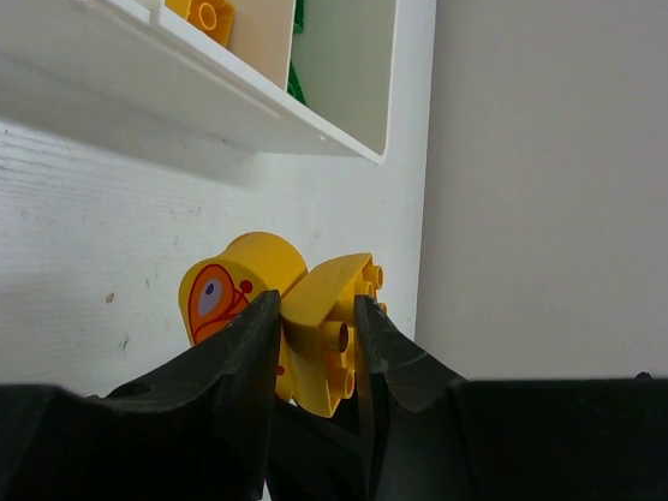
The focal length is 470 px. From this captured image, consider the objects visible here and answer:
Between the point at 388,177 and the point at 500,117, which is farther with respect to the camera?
the point at 500,117

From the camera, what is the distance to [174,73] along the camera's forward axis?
0.182 metres

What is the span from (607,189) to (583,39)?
22.7cm

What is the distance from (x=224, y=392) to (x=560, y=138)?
736 millimetres

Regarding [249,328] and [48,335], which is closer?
[249,328]

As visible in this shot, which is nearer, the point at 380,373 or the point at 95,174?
the point at 380,373

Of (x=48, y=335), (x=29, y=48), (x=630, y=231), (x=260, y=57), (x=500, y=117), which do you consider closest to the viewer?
(x=29, y=48)

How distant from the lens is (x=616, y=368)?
2.114 feet

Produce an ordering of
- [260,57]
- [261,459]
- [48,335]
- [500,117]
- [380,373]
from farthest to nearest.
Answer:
[500,117]
[260,57]
[48,335]
[261,459]
[380,373]

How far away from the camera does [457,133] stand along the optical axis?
29.90 inches

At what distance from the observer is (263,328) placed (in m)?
0.112

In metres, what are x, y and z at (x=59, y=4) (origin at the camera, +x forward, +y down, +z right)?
(0.135, -0.071, -0.079)

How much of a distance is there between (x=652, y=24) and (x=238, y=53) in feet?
2.164

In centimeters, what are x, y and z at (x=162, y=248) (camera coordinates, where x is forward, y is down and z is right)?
(26.8, -0.1, -9.7)

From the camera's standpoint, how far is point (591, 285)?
2.177 ft

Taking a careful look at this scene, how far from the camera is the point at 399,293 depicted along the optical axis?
65.1 cm

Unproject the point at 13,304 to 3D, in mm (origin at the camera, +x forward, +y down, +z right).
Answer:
(197, 23, -134)

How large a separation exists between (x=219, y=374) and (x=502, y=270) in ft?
2.285

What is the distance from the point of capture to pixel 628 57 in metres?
0.653

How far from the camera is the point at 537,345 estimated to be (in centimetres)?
69.2

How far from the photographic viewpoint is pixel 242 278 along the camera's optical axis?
159mm

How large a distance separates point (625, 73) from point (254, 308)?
736 mm

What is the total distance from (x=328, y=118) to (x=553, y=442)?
0.315m
